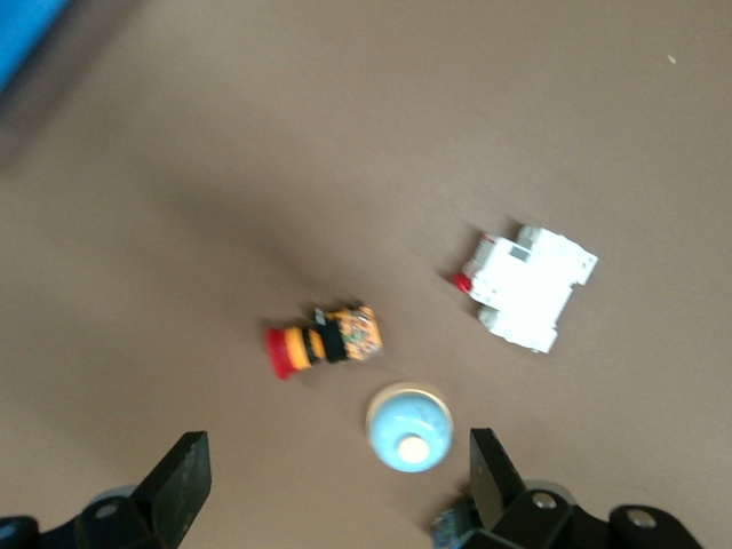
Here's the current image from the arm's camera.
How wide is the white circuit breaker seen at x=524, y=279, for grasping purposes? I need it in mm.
About 69 mm across.

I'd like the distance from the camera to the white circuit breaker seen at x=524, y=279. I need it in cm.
It's about 29 cm away.

